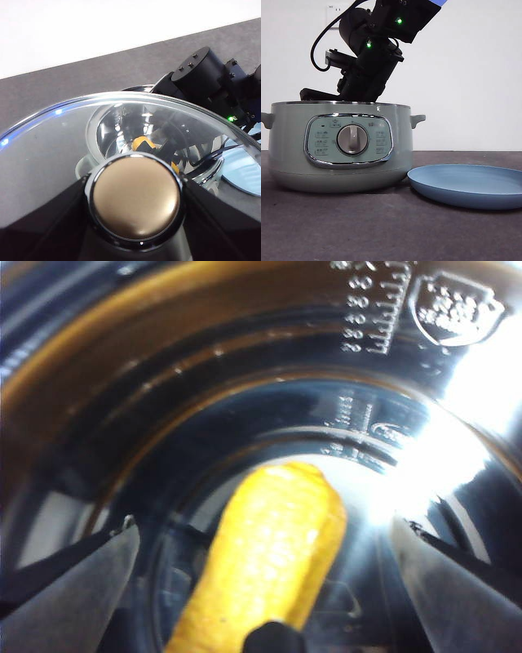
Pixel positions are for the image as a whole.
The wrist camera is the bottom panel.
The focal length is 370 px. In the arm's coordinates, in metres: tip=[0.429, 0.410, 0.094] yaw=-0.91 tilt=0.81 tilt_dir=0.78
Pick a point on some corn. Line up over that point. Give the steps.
Corn: at (268, 562)
Going straight down, the gripper lands at: (267, 526)
Gap right in the picture: about 0.002 m
Gap up in the picture: about -0.015 m
Picture right, in the arm's axes = (cos(yaw), sin(yaw)) = (cos(-0.91), sin(-0.91)) = (0.614, -0.790)
Picture up, in the arm's axes = (-sin(yaw), cos(yaw)) = (0.790, 0.614)
Move = gap right * picture right + gap up * picture up = 0.002 * (0.614, -0.790) + (-0.015) * (0.790, 0.614) = (-0.011, -0.011) m
New position = tip + move = (0.429, 0.410) + (-0.011, -0.011) = (0.418, 0.399) m
Length of the move = sqrt((-0.011)^2 + (-0.011)^2) = 0.016 m
Already lined up (within 0.02 m)? 0.016 < 0.02, so yes
